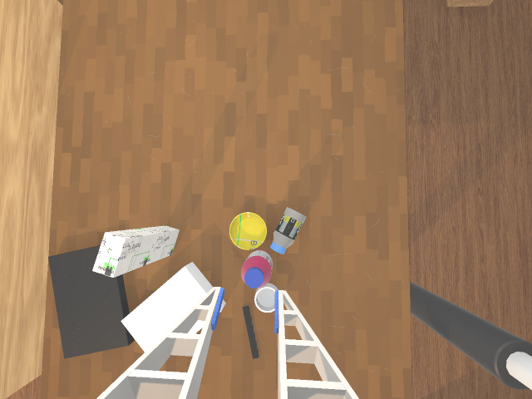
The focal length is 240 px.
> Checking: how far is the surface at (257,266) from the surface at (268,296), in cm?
13.2
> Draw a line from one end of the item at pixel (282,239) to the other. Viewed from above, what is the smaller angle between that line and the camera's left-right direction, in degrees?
63
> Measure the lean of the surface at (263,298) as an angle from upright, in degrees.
89
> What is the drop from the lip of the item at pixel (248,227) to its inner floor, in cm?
1.4
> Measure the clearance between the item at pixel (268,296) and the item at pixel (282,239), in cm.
6.8
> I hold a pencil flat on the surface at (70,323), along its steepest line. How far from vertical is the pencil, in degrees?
90
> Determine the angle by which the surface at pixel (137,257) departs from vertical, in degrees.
0
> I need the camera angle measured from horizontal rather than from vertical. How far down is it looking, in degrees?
86
